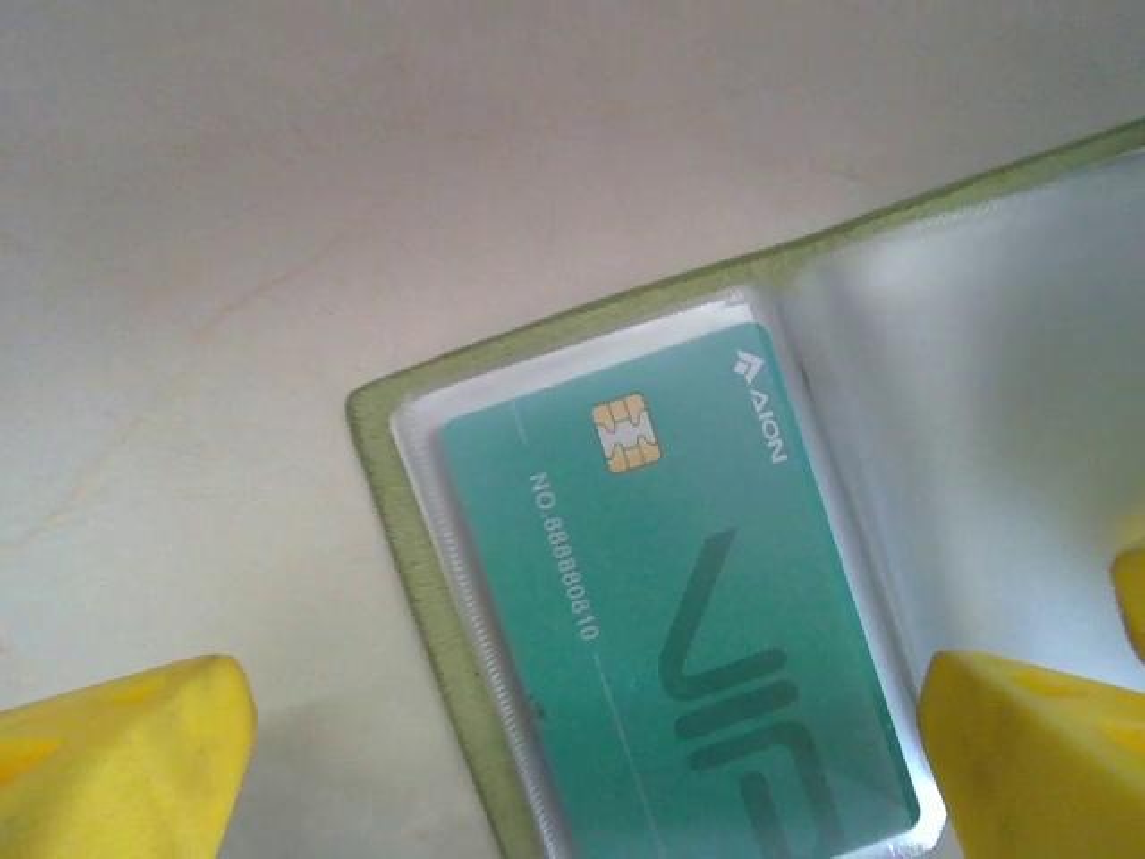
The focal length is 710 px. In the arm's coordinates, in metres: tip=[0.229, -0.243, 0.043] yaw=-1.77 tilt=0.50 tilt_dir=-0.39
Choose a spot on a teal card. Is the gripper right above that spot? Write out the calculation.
Teal card: at (698, 609)
Spot straight below the gripper: (572, 650)
Error right in the picture ≈ 0.020 m
Error up in the picture ≈ 0.006 m
Picture right, in the arm's axes = (cos(yaw), sin(yaw)) = (cos(-1.77), sin(-1.77)) = (-0.198, -0.980)
Picture up, in the arm's axes = (-sin(yaw), cos(yaw)) = (0.980, -0.198)
Move = error right × picture right + error up × picture up = 0.020 × (-0.198, -0.980) + 0.006 × (0.980, -0.198) = (0.002, -0.021) m
Goal = tip + move = (0.229, -0.243) + (0.002, -0.021) = (0.231, -0.264) m
Distance to move = √(0.002² + (-0.021)²) = 0.021 m
Lined up (within 0.02 m)? 0.021 ≥ 0.02, so no
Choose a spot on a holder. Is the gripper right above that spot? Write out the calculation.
Holder: at (380, 448)
Spot straight below the gripper: (572, 650)
Error right in the picture ≈ -0.032 m
Error up in the picture ≈ 0.033 m
Picture right, in the arm's axes = (cos(yaw), sin(yaw)) = (cos(-1.77), sin(-1.77)) = (-0.198, -0.980)
Picture up, in the arm's axes = (-sin(yaw), cos(yaw)) = (0.980, -0.198)
Move = error right × picture right + error up × picture up = -0.032 × (-0.198, -0.980) + 0.033 × (0.980, -0.198) = (0.039, 0.025) m
Goal = tip + move = (0.229, -0.243) + (0.039, 0.025) = (0.268, -0.218) m
Distance to move = √(0.039² + 0.025²) = 0.046 m
Lined up (within 0.02 m)? 0.046 ≥ 0.02, so no
